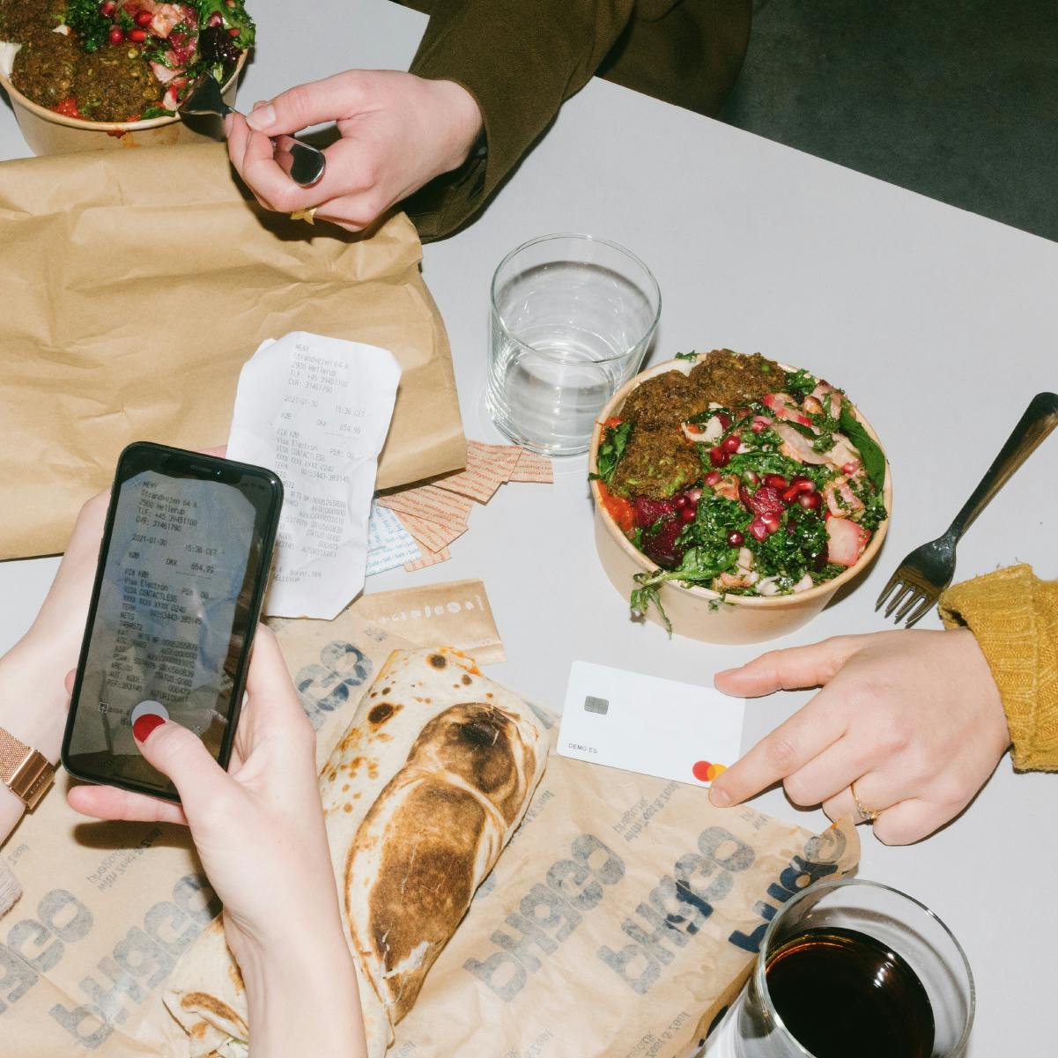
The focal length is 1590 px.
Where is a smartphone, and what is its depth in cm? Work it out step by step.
Position in the image: (170, 610)
Edges: (122, 787), (215, 457)
Size in the image = √((215 - 122)² + (787 - 457)²) = 343 px
True size ≈ 14.1 cm
Depth = focal length · true size / size in the image = 1590 · 14.1 / 343 = 65.4 cm
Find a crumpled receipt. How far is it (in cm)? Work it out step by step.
Position in the image: (316, 458)
Edges: (316, 336), (319, 617)
Size in the image = √((319 - 316)² + (617 - 336)²) = 281 px
True size ≈ 13.7 cm
Depth = focal length · true size / size in the image = 1590 · 13.7 / 281 = 77.5 cm
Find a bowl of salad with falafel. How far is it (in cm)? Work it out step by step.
Position in the image: (736, 495)
Edges: (589, 477), (888, 514)
Size in the image = √((888 - 589)² + (514 - 477)²) = 301 px
True size ≈ 14.2 cm
Depth = focal length · true size / size in the image = 1590 · 14.2 / 301 = 75.0 cm
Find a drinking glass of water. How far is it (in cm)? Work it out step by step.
Position in the image: (566, 336)
Edges: (528, 447), (598, 240)
Size in the image = √((598 - 528)² + (447 - 240)²) = 219 px
True size ≈ 11.5 cm
Depth = focal length · true size / size in the image = 1590 · 11.5 / 219 = 83.5 cm
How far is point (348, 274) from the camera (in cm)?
79.5
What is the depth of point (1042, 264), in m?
0.897
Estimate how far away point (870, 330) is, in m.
0.873
